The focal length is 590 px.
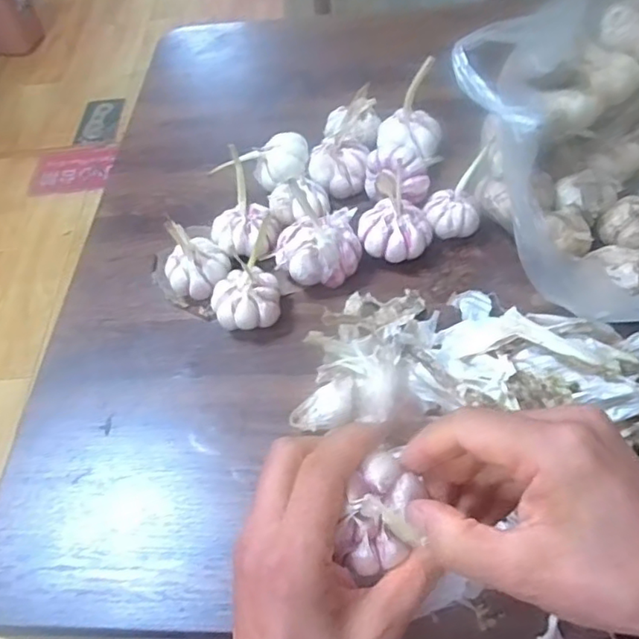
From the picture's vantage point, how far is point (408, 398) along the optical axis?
35.7 cm

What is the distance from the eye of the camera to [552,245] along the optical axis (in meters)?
0.43

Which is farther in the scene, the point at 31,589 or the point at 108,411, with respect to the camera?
the point at 108,411

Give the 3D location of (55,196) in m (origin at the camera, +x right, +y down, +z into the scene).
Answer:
(-0.778, -0.360, 1.739)

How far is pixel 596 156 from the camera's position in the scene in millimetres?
484

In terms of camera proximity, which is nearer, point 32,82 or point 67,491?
point 67,491

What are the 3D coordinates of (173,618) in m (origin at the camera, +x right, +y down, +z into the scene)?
(-0.084, 0.173, 0.336)

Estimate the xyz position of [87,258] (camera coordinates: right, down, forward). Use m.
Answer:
(-0.204, -0.054, 0.519)

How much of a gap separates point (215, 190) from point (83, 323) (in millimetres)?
173

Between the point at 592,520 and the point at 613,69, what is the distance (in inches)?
15.21

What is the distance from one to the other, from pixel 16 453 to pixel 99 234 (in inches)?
8.42

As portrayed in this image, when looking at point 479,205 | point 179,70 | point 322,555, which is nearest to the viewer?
point 322,555

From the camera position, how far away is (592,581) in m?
0.21

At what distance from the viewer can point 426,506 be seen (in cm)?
24.1

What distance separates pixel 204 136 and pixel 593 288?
1.333 feet

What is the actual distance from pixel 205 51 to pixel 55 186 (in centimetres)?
122.8

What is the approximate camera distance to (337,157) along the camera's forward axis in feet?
1.69

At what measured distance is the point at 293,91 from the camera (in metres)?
0.64

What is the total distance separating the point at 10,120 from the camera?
2.23 meters

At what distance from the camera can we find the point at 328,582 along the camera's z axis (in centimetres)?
23.3

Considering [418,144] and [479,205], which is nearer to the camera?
[479,205]

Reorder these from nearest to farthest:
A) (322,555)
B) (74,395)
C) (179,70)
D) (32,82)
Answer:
(322,555)
(74,395)
(179,70)
(32,82)

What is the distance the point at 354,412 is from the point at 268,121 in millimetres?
358
